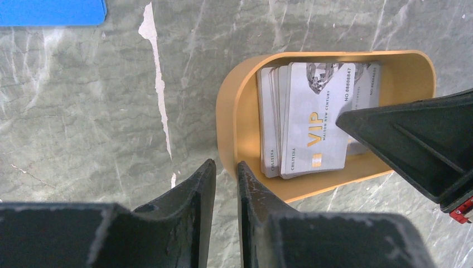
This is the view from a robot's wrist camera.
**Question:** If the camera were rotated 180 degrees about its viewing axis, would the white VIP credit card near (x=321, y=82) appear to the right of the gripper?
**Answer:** No

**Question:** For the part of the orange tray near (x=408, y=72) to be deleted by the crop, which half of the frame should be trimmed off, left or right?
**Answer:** Right

